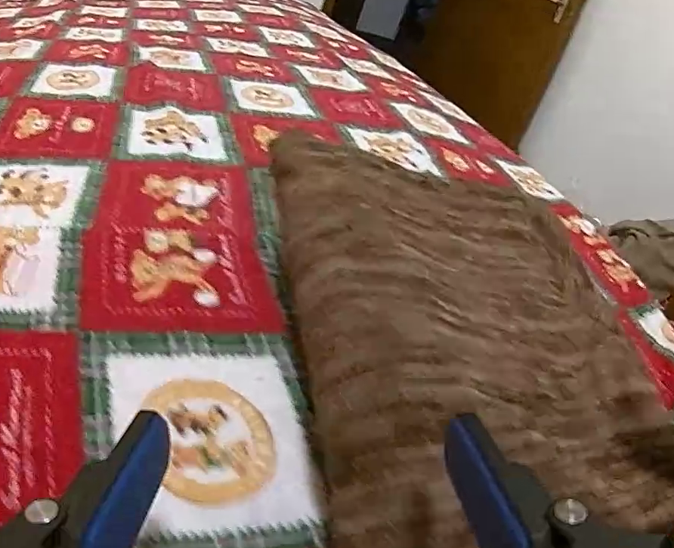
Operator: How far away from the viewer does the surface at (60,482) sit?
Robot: 11.3 centimeters
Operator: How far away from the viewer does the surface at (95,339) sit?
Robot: 16.0 centimeters
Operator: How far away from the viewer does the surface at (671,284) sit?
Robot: 124.1 centimeters
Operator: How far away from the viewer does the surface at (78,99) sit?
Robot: 30.6 centimeters
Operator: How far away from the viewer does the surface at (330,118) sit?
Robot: 40.9 centimeters
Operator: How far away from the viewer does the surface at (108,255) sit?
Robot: 19.6 centimeters
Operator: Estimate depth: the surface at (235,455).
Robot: 14.5 centimeters
